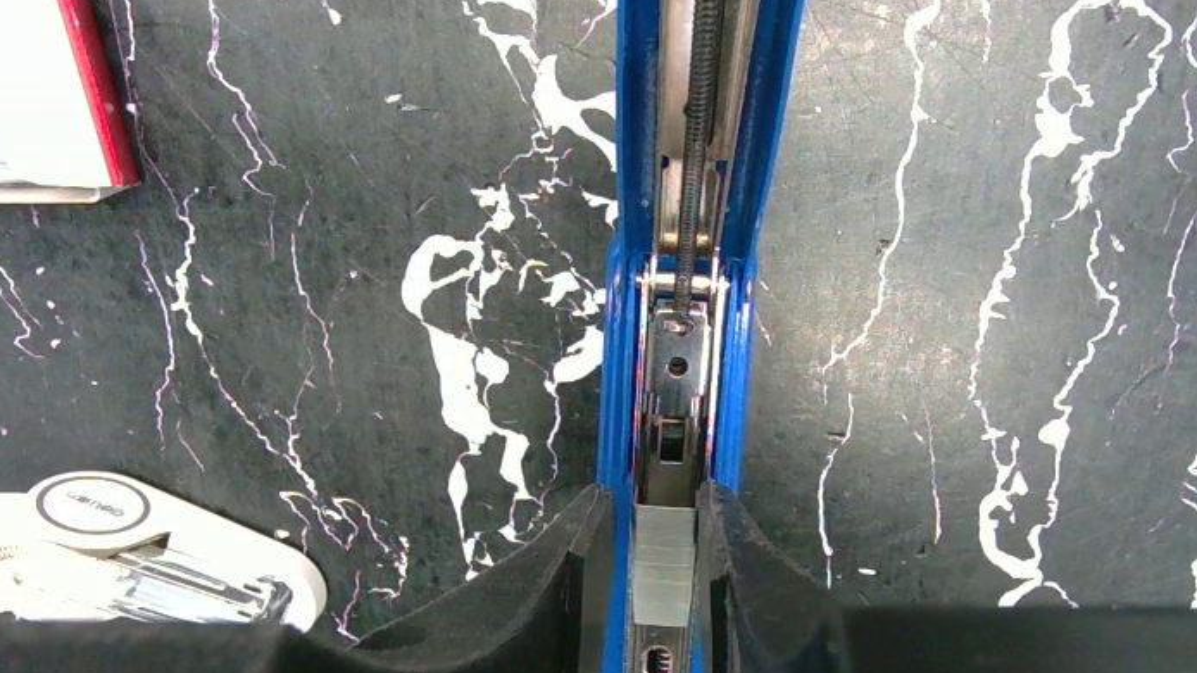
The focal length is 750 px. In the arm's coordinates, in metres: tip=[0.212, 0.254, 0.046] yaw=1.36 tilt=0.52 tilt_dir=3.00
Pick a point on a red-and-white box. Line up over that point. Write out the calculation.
Red-and-white box: at (42, 114)
Going straight down, the gripper lands at: (652, 497)
Error right in the image ≈ -0.114 m
Error up in the image ≈ 0.073 m
Image right, in the arm's axes = (cos(yaw), sin(yaw)) = (cos(1.36), sin(1.36)) = (0.209, 0.978)
Image up, in the arm's axes = (-sin(yaw), cos(yaw)) = (-0.978, 0.209)
Move = error right × image right + error up × image up = -0.114 × (0.209, 0.978) + 0.073 × (-0.978, 0.209) = (-0.095, -0.096) m
Target = tip + move = (0.212, 0.254) + (-0.095, -0.096) = (0.117, 0.158) m
Distance to move = √((-0.095)² + (-0.096)²) = 0.135 m
Lined up before the move (within 0.02 m)? 0.135 ≥ 0.02, so no
